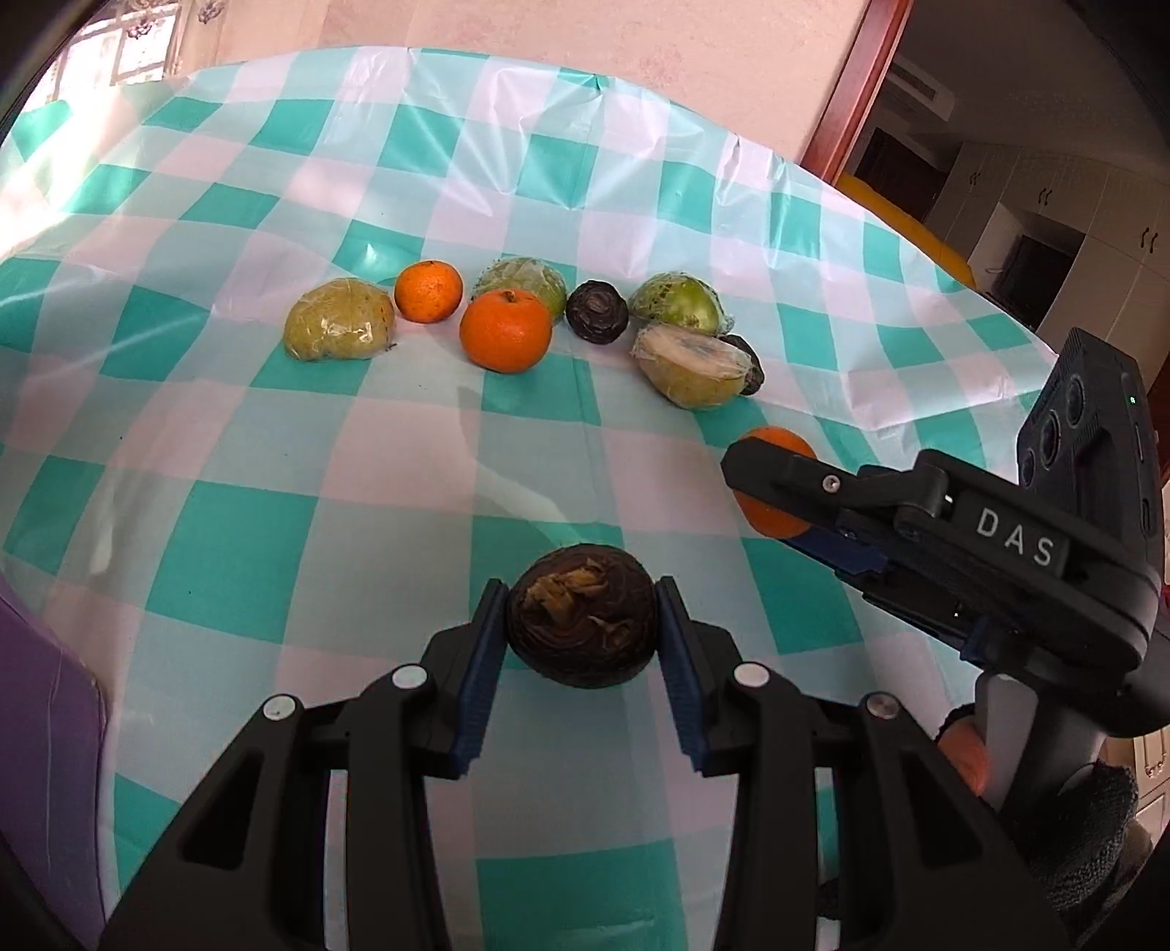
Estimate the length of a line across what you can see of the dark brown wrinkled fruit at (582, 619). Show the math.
Physical span ≈ 3.8 cm
Edges: (582, 543), (582, 688)
Apparent span = 688 − 543 = 145 px
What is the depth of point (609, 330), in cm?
25.5
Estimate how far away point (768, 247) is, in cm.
33.8
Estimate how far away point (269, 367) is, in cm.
17.4
